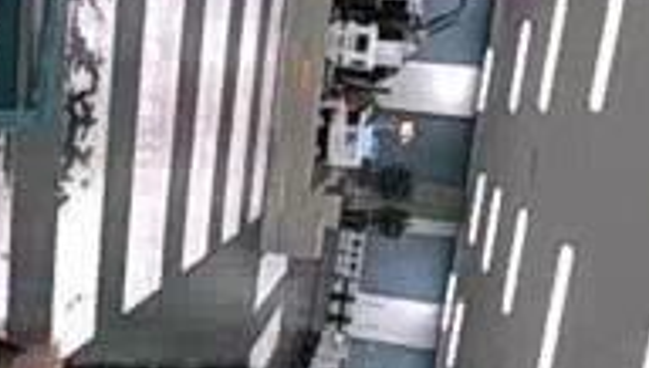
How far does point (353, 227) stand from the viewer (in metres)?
14.643

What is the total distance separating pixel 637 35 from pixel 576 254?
1770mm

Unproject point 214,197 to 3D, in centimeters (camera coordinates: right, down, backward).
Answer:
(-72.8, 9.1, -478.2)

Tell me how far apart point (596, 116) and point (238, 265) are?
10.513ft

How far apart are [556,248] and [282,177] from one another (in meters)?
2.605

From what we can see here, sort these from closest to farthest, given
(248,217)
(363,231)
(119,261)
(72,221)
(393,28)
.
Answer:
1. (72,221)
2. (119,261)
3. (248,217)
4. (393,28)
5. (363,231)

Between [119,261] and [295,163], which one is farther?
[295,163]

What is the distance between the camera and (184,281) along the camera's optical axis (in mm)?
4328

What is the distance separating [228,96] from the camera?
4.852 metres

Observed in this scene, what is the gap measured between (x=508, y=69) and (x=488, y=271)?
3342 mm

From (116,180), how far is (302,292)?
26.049 feet

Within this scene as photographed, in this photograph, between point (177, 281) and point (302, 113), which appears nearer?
point (177, 281)

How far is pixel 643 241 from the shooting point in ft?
15.567

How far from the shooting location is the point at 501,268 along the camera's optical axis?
9.525 m

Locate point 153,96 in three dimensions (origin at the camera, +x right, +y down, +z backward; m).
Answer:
(-0.801, -0.409, -3.399)

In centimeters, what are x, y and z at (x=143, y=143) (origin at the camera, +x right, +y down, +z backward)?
(-83.7, -18.7, -333.6)

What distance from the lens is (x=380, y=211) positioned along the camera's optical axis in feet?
47.615

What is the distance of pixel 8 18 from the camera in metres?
0.484

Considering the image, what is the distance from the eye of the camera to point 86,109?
267.7 cm

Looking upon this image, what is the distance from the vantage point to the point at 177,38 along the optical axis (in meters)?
3.641

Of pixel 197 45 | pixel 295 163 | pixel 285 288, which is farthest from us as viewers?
pixel 285 288

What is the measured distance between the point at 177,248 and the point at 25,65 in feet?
12.056
